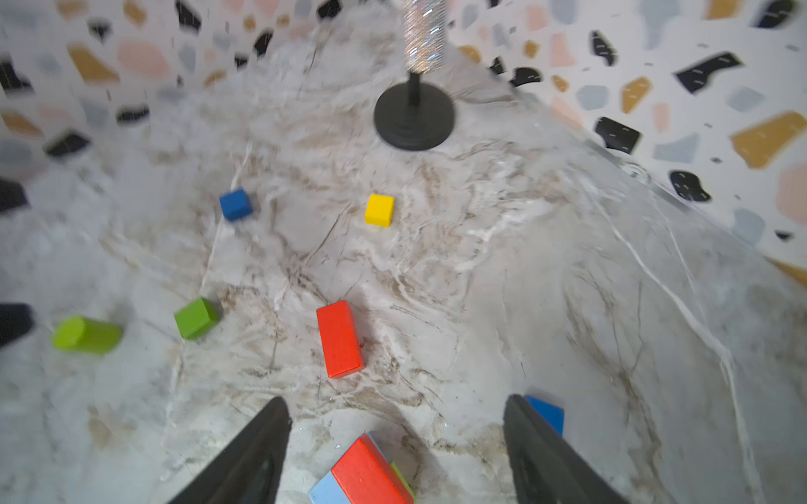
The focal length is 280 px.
Q1. Counting the red block at <334, 317> and the green cube at <197, 317>, how many lie further right in the image than the green cube at <197, 317>: none or one?
A: one
B: none
A1. A

Q2. When a scanner sweeps this picture from top to bottom, does it reach the blue block at <236, 207> earlier than the green cube at <197, 317>?
A: yes
B: no
A2. A

Q3. Which piece, left or right, would the yellow cube at <382, 203> land in if the picture were sliced top to bottom at a point between the yellow cube at <382, 203> and the green cube at <197, 317>?
A: left
B: right
A3. B

Q4. Scanning the gripper right-to-left across the camera view, does it line up with the blue block at <236, 207> after or before crossing where it is now?
A: after
B: before
A4. A

Q5. If the photo were rotated a quarter turn counterclockwise, would the blue block at <236, 207> end up nearer the bottom or top?
A: top
B: bottom
A5. B

